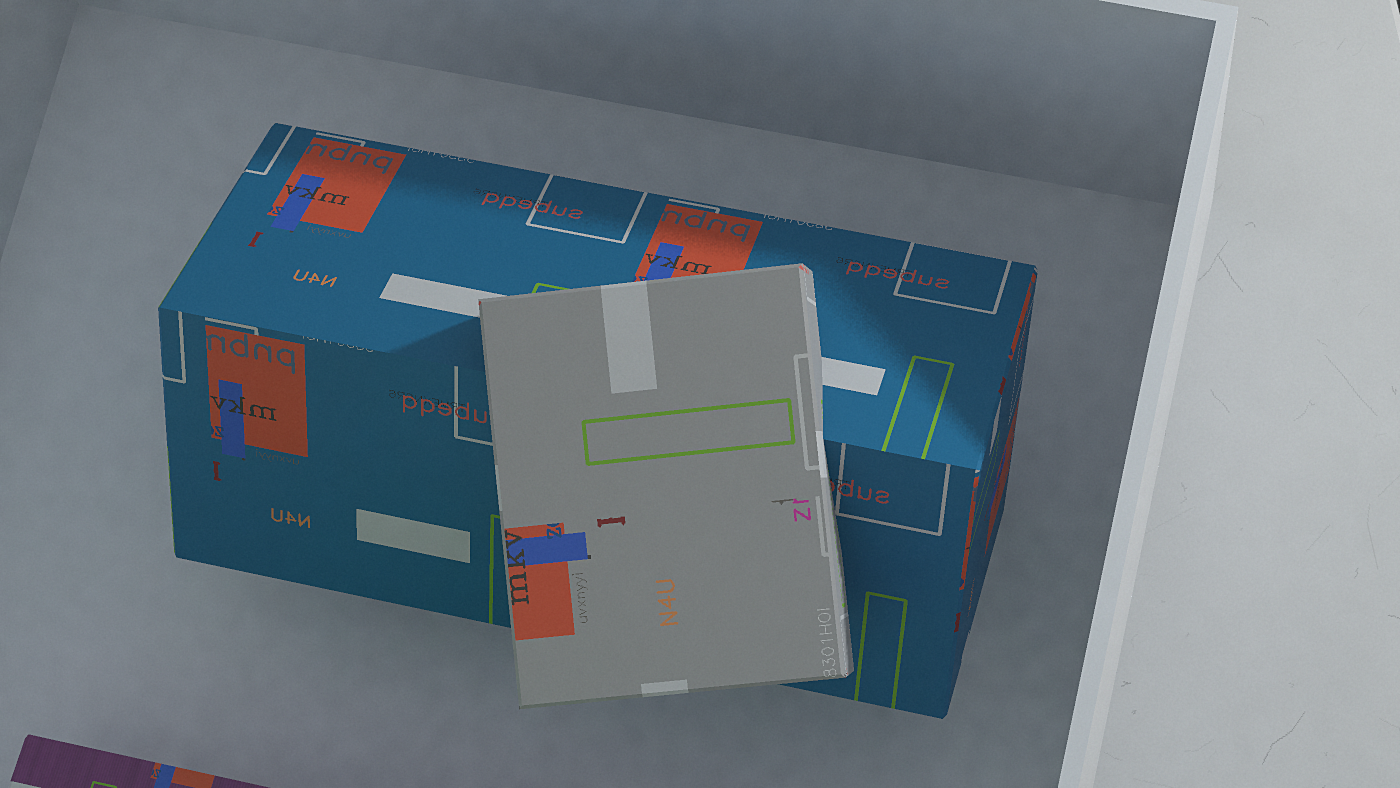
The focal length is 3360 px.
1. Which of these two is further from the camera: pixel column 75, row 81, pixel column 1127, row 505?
Pixel column 75, row 81 is farther.
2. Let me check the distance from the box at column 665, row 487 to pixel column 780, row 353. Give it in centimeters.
approx 3.7 cm
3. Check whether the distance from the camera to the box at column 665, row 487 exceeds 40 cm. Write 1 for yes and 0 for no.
1
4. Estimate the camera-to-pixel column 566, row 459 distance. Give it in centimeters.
71.0 cm or so.
